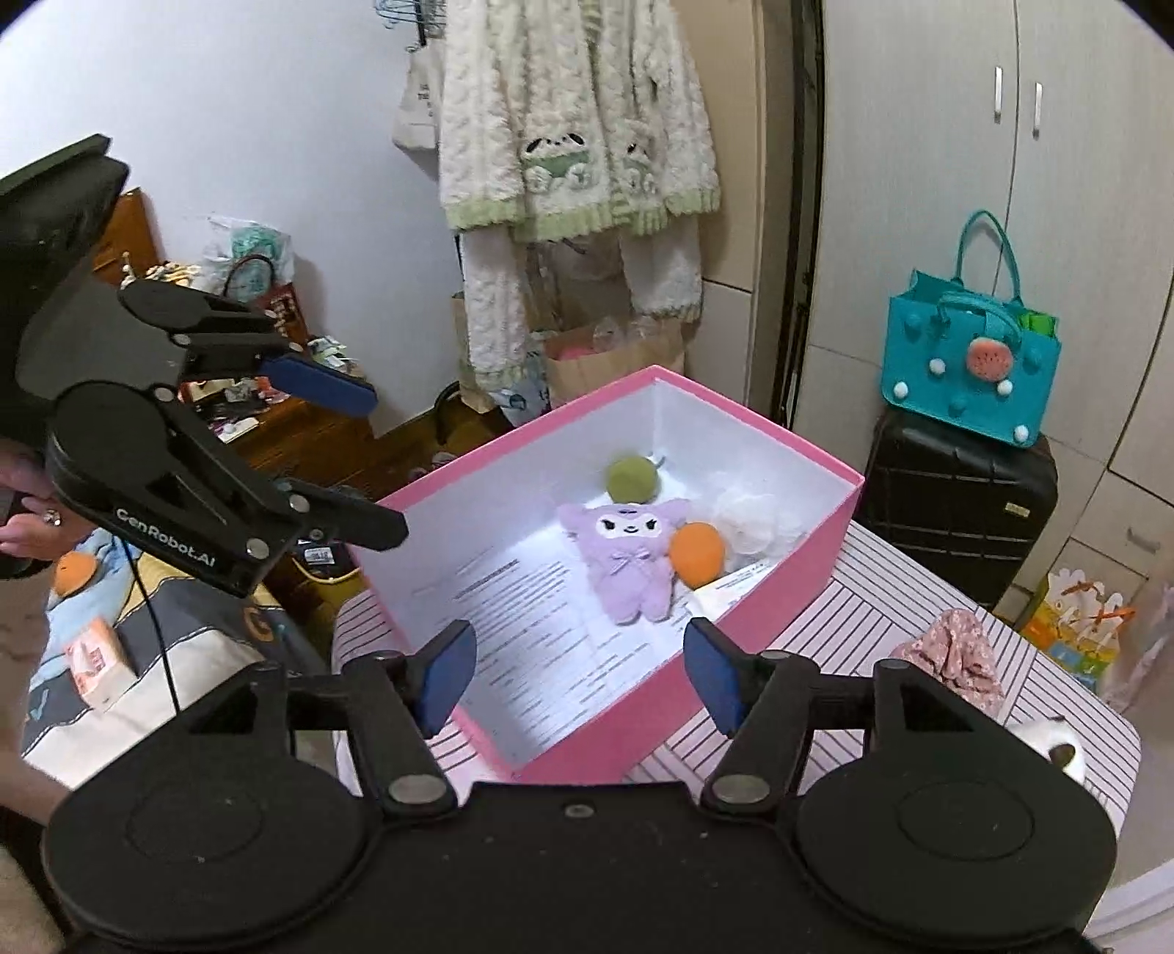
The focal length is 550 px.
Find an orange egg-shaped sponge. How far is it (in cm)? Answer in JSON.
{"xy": [695, 548], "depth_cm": 38.3}
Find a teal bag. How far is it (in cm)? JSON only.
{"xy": [968, 359], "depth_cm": 64.5}
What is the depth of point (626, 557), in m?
0.390
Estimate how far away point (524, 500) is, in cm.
42.7
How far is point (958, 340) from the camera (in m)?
0.657
